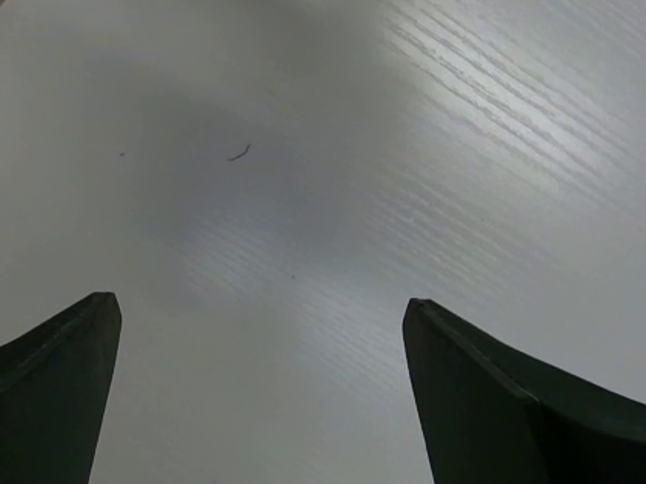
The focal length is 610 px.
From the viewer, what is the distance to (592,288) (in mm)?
258

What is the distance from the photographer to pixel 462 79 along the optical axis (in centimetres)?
23.1

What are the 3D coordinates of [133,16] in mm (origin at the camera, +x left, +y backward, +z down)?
(74, -227, -88)

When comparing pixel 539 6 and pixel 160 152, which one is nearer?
pixel 539 6

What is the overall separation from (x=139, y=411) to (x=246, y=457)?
57 mm

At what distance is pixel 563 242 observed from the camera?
0.826 feet

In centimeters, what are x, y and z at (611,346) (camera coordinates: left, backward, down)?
(-12.1, -26.6, 4.4)

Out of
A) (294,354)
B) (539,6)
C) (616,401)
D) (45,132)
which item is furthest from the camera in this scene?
(294,354)

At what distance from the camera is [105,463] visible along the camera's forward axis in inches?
11.90

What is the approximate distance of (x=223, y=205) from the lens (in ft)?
0.827

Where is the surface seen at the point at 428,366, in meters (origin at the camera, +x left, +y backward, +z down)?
(-0.022, -0.131, 0.026)

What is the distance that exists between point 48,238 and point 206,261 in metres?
0.073

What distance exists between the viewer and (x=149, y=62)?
0.765 ft

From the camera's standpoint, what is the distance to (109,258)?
0.863 feet

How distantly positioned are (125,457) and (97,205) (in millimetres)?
134

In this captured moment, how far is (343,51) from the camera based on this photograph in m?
0.229

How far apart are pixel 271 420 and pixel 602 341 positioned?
0.490 ft

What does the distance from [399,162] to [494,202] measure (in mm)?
41

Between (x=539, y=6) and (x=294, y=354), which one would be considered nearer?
(x=539, y=6)

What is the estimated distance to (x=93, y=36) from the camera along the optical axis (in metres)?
0.230

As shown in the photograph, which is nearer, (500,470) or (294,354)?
(500,470)

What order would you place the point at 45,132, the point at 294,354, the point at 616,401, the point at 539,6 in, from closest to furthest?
1. the point at 616,401
2. the point at 539,6
3. the point at 45,132
4. the point at 294,354

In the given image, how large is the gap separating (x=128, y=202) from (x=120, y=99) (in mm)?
44
